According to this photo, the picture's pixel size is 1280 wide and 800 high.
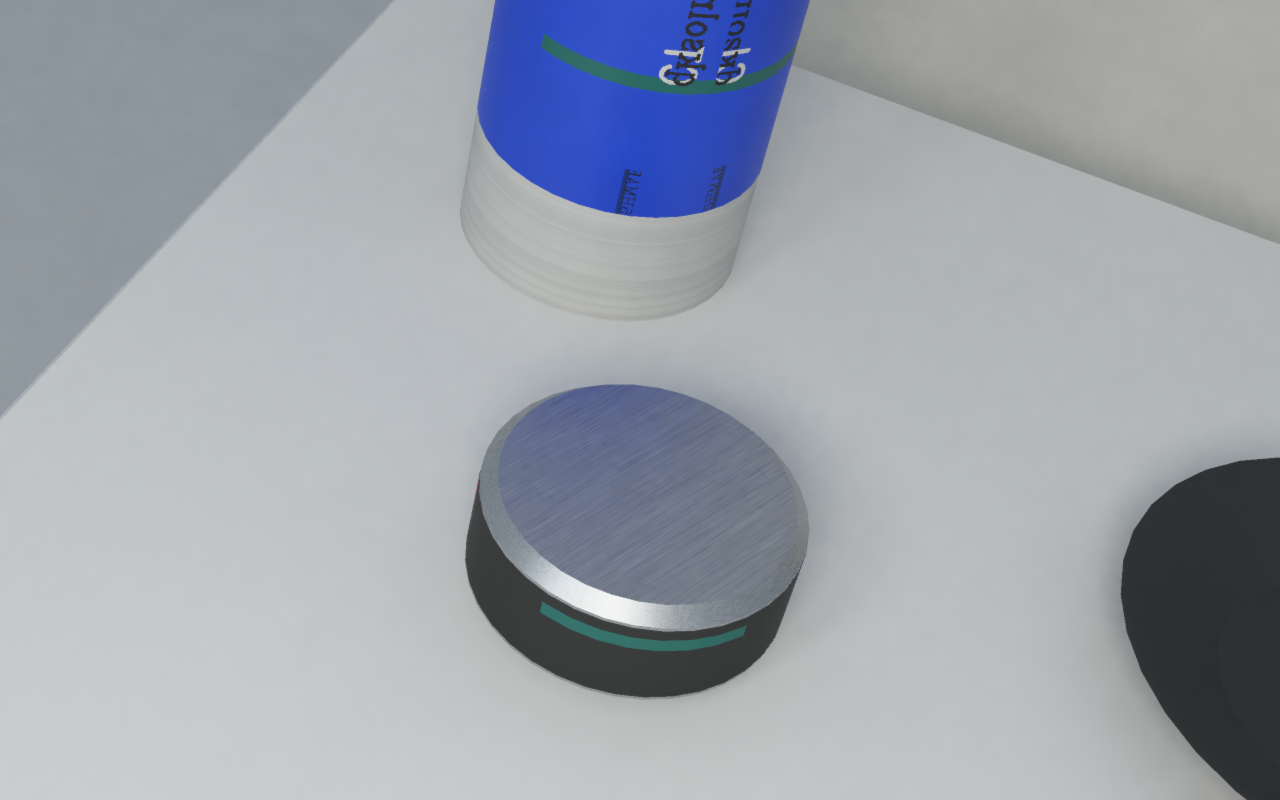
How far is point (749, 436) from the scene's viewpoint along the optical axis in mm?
548

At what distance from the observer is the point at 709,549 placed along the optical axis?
515 millimetres

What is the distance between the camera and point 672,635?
50.1cm

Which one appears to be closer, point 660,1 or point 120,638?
point 120,638

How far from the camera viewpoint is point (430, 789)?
490 millimetres

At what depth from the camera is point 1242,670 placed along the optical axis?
0.56 m

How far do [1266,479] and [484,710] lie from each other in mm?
242

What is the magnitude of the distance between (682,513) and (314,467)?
0.10 meters

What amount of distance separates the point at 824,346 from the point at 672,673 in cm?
15.8

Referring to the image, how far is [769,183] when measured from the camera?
2.273 ft

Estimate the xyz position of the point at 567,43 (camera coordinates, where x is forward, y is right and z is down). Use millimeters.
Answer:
(568, -20, -97)

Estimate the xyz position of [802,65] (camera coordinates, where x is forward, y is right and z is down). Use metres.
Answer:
(0.854, 0.066, -0.137)

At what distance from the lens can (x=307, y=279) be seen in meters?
0.61

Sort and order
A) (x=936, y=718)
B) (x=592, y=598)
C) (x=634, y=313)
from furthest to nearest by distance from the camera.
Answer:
1. (x=634, y=313)
2. (x=936, y=718)
3. (x=592, y=598)

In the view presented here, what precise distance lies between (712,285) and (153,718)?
0.23 metres

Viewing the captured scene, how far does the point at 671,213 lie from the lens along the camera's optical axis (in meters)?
0.60

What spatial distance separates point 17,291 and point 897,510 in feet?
4.00

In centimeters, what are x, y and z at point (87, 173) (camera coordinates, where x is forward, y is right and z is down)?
(178.5, -47.2, -19.3)

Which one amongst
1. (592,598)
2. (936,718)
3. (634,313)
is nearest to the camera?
(592,598)

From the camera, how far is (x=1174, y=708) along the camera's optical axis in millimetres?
526

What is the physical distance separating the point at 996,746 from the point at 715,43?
0.20m
